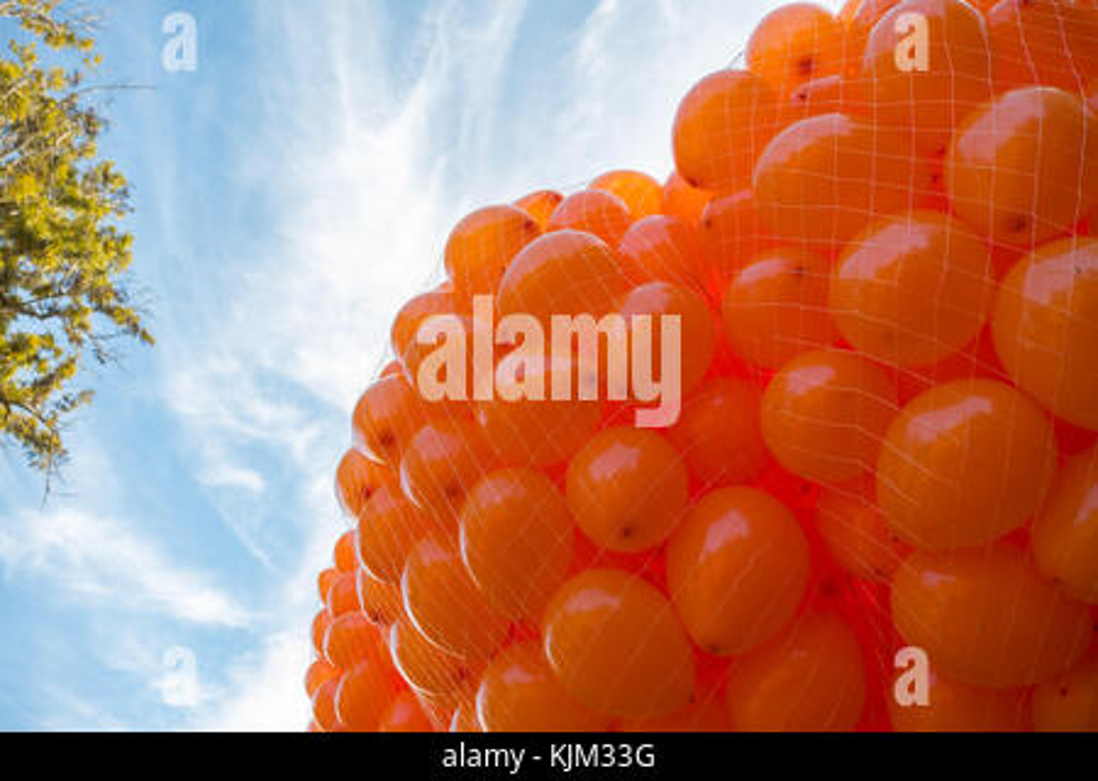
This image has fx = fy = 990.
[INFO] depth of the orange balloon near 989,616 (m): 1.4
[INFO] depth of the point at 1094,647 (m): 1.5
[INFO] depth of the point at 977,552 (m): 1.5
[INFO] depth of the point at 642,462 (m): 1.6
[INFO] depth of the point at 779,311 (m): 1.6
